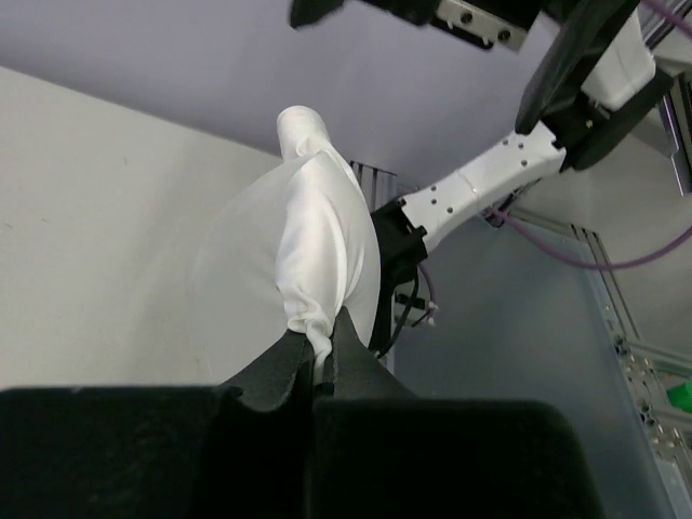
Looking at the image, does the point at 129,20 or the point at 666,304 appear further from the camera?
the point at 666,304

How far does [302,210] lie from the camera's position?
141 millimetres

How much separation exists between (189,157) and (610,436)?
77.1cm

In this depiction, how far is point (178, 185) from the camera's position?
2.075 feet

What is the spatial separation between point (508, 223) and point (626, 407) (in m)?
0.38

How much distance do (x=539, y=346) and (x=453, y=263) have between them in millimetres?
192

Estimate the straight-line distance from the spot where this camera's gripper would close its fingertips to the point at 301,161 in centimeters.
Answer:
5.7

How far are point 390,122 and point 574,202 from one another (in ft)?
1.52

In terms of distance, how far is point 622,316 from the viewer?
2.614 feet

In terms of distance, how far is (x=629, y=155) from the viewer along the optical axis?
809 millimetres

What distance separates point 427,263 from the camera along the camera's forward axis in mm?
714

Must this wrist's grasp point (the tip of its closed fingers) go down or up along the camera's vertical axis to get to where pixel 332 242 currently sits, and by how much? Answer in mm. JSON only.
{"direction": "up", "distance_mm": 24}

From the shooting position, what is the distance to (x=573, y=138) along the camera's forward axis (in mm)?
470

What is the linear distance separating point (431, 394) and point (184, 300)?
1.123 ft

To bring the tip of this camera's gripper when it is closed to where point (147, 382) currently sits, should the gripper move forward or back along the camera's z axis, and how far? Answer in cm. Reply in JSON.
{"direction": "forward", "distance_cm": 30.1}

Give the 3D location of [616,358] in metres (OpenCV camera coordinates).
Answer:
(0.470, 0.166, 0.723)

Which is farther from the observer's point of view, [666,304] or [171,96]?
[666,304]

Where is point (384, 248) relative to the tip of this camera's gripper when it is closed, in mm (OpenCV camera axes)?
(53, -34, 349)

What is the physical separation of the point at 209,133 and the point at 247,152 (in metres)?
0.11

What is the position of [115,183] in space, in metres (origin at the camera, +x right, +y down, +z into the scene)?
(-0.325, -0.112, 0.595)

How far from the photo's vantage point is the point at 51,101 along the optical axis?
65.2 centimetres

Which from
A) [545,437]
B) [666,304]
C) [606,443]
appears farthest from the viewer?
[666,304]

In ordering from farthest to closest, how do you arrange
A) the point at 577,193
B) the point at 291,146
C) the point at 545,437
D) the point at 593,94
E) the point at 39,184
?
the point at 577,193
the point at 39,184
the point at 593,94
the point at 291,146
the point at 545,437

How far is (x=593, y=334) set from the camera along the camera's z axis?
744mm

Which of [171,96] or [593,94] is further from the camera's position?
[171,96]

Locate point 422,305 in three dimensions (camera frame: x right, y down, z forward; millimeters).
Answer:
(116, 64, 630)

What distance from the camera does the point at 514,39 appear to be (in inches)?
8.05
